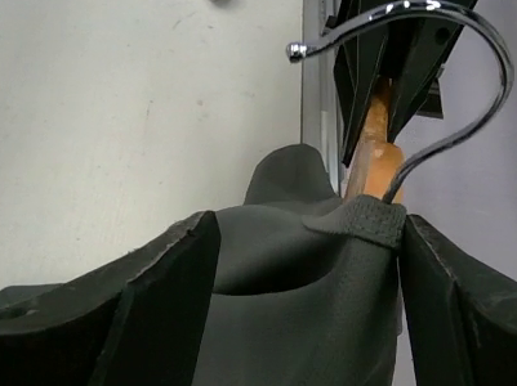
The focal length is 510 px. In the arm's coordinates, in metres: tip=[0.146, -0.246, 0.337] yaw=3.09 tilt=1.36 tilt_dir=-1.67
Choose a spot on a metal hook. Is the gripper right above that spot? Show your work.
Metal hook: pixel (415, 8)
Spot straight below the gripper: (304, 227)
Offset right in the picture ≈ 0.061 m
Offset up in the picture ≈ 0.137 m
Picture right, in the arm's axes = (cos(yaw), sin(yaw)) = (cos(3.09), sin(3.09)) = (-0.999, 0.052)
Picture up, in the arm's axes = (-sin(yaw), cos(yaw)) = (-0.052, -0.999)
Move = offset right × picture right + offset up × picture up = 0.061 × (-0.999, 0.052) + 0.137 × (-0.052, -0.999) = (-0.068, -0.134) m
Target = tip + move = (0.146, -0.246) + (-0.068, -0.134) = (0.078, -0.380) m
Length of the move = √((-0.068)² + (-0.134)²) = 0.150 m
Lined up (within 0.02 m)? 0.150 ≥ 0.02, so no
